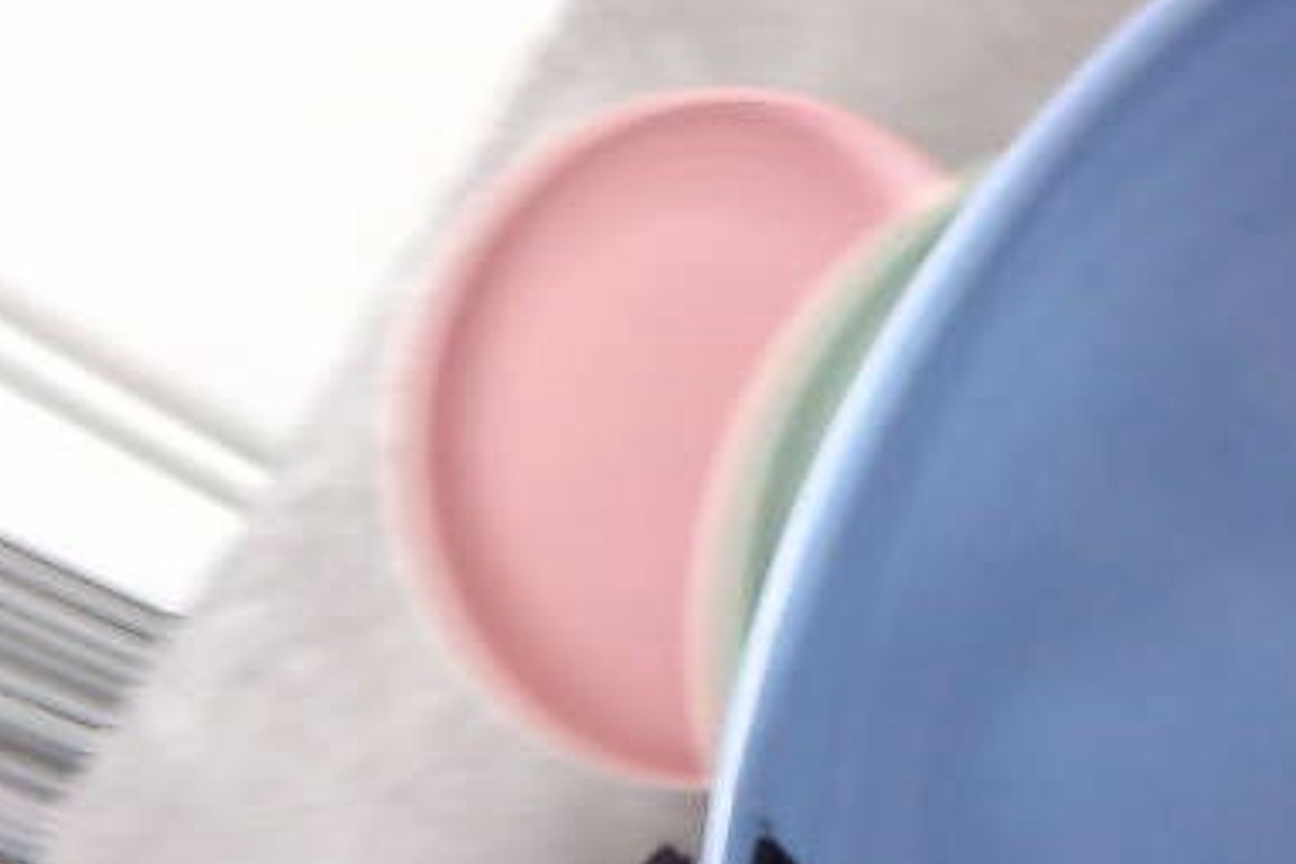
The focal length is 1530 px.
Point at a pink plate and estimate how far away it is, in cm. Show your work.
Location: (620, 287)
Edges: (500, 695), (741, 92)
Size in the image = √((741 − 500)² + (695 − 92)²) = 649 px
Real size ≈ 17.9 cm
Distance from the camera = focal length × real size / size in the image = 1530 × 17.9 / 649 = 42.2 cm
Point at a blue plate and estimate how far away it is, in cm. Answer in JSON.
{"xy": [1253, 695], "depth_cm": 16.4}
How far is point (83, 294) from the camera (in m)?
1.43
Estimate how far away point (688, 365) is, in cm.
44.8
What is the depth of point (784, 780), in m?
0.14
